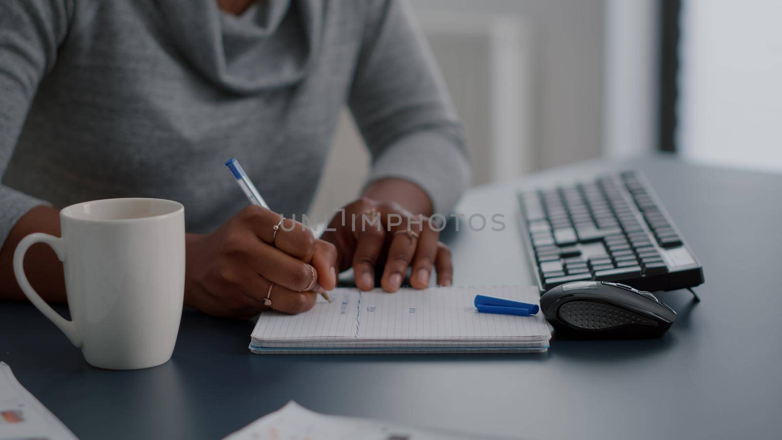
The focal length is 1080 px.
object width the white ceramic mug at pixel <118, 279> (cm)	10
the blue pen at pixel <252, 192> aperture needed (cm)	1
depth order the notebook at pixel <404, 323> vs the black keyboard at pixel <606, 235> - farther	black keyboard
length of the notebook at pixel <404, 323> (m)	0.19
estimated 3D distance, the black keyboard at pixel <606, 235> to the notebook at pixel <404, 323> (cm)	23
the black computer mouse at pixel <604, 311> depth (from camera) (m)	0.71
